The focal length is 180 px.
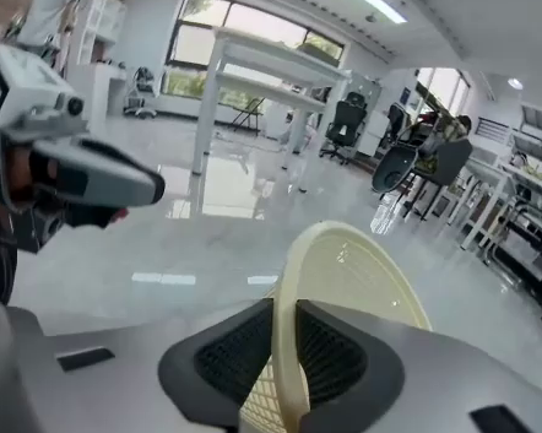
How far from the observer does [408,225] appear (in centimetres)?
127.9

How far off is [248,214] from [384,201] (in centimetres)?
156.1

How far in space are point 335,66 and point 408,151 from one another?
882 mm

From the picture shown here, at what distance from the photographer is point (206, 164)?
1257 millimetres

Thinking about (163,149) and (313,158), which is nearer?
(313,158)

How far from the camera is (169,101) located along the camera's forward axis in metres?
3.076

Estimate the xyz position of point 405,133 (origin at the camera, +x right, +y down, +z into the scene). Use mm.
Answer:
(1159, -731, 1280)

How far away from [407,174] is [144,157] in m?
1.881

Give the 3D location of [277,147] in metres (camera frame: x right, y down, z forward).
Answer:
(0.092, -1.044, 2.698)

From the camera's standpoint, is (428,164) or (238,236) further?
(428,164)

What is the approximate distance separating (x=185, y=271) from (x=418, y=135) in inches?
71.75

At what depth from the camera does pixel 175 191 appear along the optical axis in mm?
830

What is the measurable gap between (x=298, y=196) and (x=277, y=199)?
18.2 centimetres

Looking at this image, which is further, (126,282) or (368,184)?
(368,184)

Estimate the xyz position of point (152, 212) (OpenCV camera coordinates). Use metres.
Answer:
(-0.451, -0.012, 0.649)

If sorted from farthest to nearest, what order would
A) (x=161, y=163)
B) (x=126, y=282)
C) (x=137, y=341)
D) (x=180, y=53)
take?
1. (x=180, y=53)
2. (x=161, y=163)
3. (x=126, y=282)
4. (x=137, y=341)

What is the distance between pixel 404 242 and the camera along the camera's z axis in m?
0.972

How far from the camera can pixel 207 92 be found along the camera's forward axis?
0.824 meters

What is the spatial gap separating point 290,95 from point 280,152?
1426mm

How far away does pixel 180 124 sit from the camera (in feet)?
8.604

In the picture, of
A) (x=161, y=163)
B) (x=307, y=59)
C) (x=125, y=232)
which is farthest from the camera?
(x=161, y=163)

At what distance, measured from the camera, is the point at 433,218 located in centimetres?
174.0

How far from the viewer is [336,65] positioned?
0.847 meters
